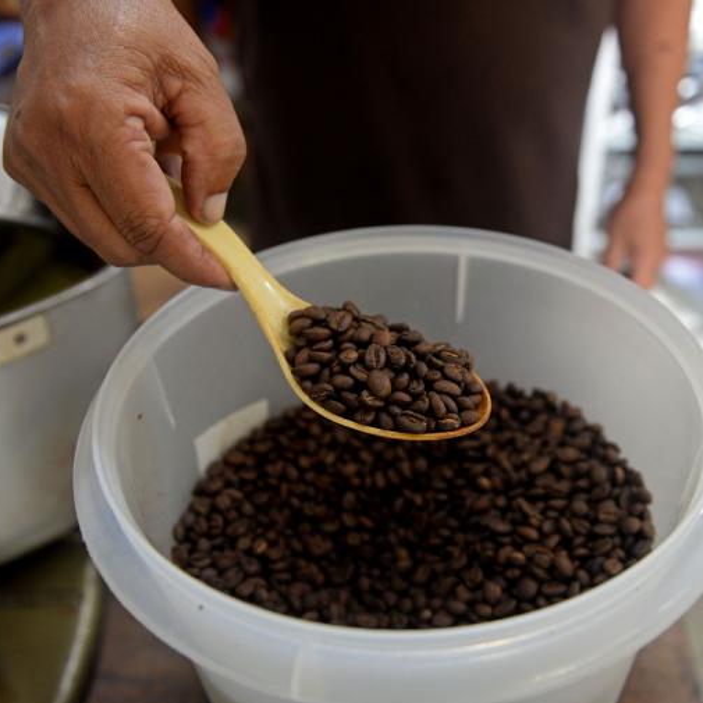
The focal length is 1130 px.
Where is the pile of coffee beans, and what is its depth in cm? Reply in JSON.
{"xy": [418, 517], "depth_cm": 59.7}
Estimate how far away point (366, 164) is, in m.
0.80
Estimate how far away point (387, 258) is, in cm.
63.7
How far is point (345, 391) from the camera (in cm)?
53.9
